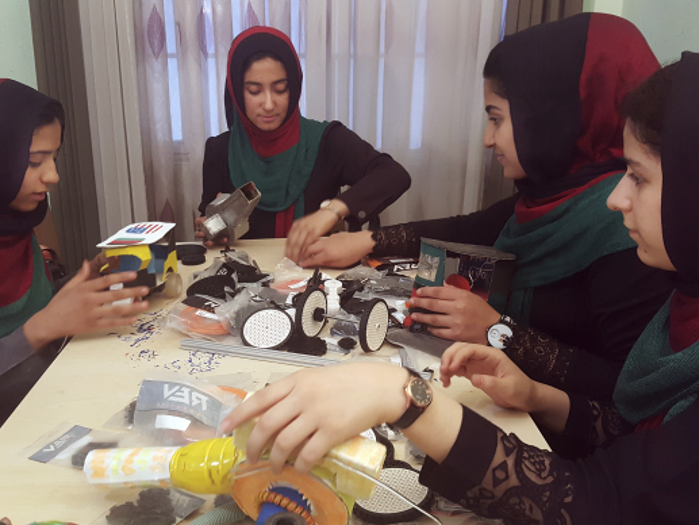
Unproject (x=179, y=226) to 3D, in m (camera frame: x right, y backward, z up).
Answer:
(-0.81, -2.49, 0.17)

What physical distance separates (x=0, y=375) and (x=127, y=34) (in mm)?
1748

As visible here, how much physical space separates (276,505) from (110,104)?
87.0 inches

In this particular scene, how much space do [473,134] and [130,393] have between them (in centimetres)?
206

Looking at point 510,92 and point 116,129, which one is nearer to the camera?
point 510,92

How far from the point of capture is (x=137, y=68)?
2274 mm

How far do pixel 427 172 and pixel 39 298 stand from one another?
182cm

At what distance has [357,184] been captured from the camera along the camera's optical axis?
1.73 metres

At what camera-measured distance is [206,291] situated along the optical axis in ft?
3.66

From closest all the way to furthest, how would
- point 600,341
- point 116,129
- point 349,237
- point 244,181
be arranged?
1. point 600,341
2. point 349,237
3. point 244,181
4. point 116,129

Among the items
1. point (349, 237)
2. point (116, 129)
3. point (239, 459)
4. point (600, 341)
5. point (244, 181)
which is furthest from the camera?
point (116, 129)

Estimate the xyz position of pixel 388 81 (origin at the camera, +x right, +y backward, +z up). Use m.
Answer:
(0.18, -2.40, 0.82)

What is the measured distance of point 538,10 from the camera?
7.68ft

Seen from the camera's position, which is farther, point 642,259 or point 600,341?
point 600,341

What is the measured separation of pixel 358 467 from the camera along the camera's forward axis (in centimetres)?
47

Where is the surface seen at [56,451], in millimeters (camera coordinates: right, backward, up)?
(-367, -651, -236)

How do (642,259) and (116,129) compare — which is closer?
(642,259)

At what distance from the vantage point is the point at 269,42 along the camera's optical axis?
1832mm

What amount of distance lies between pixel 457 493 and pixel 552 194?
2.44 feet

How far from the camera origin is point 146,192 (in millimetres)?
2436

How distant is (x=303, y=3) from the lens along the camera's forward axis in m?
2.28

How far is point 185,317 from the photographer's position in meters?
1.00

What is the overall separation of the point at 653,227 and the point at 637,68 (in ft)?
1.72
